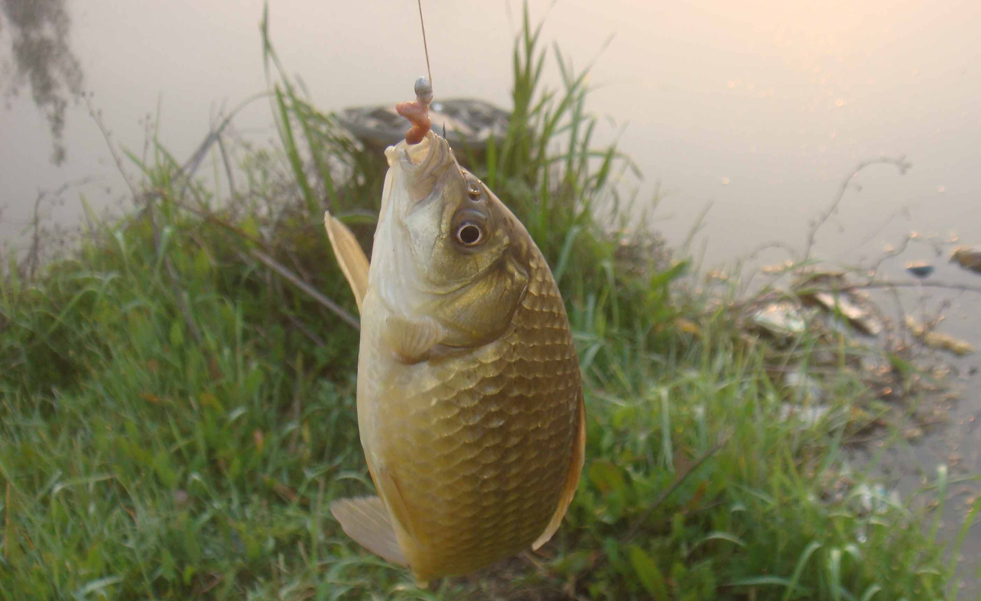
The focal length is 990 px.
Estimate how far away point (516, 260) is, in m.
0.271
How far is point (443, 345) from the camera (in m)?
0.267
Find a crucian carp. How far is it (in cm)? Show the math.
Position in the image: (458, 373)
Edges: (431, 90), (478, 569)
Span in pixels = √((478 - 431)² + (569 - 90)²) = 481 px
Physical span ≈ 13.0 cm
Depth = focal length × physical span / span in pixels = 990 × 13.0 / 481 = 26.8 cm
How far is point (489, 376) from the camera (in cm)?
26.8
